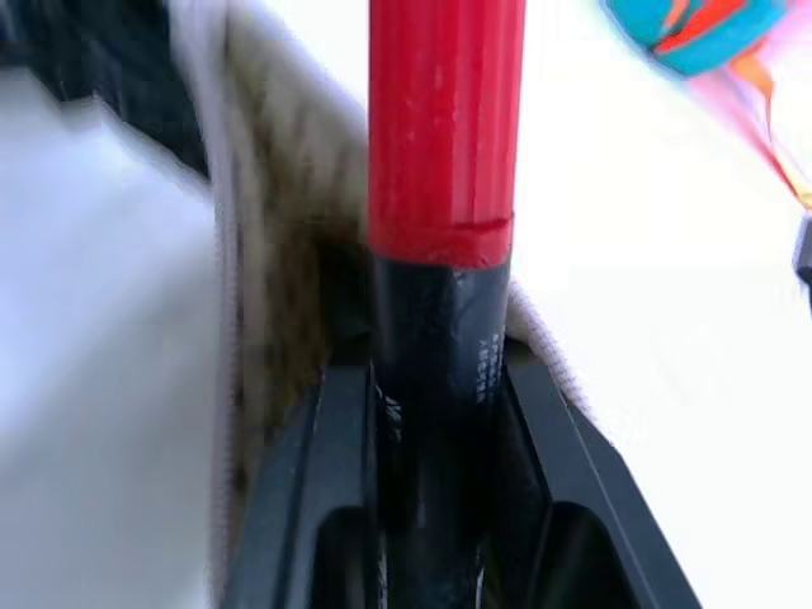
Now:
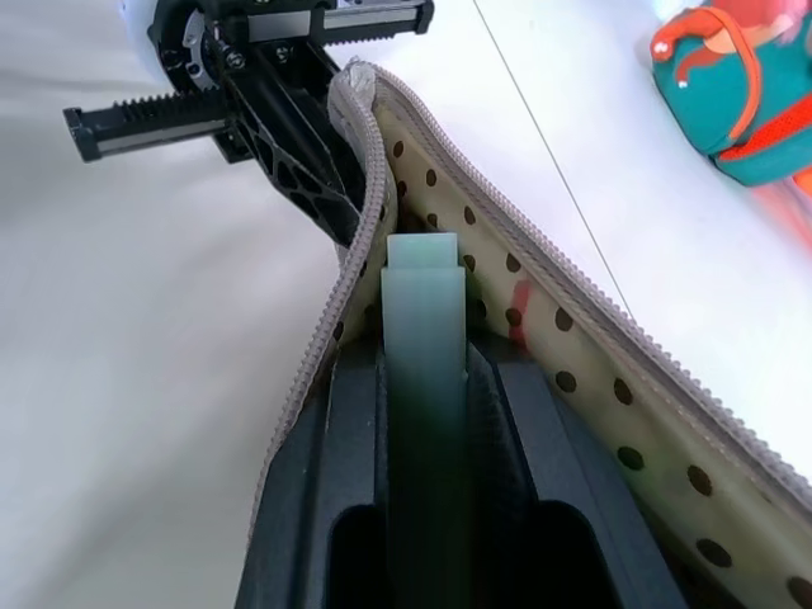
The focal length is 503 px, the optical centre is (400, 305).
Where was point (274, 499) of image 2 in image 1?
on the gripper
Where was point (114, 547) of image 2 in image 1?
out of view
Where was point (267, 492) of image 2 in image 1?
on the gripper
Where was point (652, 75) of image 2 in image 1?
out of view
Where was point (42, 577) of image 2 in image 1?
out of view
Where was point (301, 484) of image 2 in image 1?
on the gripper
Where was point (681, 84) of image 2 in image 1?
out of view
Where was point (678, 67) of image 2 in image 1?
out of view
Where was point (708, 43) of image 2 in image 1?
out of view
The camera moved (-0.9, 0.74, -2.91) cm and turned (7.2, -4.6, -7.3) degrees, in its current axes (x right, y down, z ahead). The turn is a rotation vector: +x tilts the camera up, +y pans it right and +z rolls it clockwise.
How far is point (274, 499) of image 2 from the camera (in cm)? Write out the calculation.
In image 1: it moves with the camera, so can't triangulate
Depth by eye ≈ 6.1 cm
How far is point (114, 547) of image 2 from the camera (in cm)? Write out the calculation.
In image 1: out of view, so can't triangulate
Depth by eye ≈ 15.1 cm
